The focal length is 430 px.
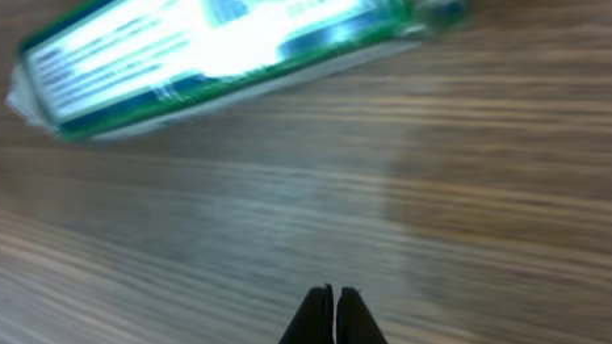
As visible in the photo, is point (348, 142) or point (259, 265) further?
point (259, 265)

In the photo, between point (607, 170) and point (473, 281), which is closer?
point (607, 170)

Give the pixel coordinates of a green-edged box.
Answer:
[246, 13]

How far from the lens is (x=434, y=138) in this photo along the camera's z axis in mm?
93

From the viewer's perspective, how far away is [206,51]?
0.278 feet

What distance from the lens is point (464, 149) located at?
3.58 inches

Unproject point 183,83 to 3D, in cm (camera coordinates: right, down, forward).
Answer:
(-2.6, -1.9, 9.1)

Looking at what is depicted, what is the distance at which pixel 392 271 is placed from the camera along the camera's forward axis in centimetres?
11.6

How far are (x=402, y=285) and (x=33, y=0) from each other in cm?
14.5

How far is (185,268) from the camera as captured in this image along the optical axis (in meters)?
0.163

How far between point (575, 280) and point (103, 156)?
0.496ft

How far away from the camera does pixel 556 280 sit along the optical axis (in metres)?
0.094

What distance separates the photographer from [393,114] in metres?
0.096

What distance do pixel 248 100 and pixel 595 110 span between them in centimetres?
8.0

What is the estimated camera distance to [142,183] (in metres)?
0.153

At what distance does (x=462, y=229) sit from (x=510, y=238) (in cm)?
1.1

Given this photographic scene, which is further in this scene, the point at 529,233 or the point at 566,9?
the point at 529,233

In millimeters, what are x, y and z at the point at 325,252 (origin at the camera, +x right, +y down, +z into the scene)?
(6, 23, 125)
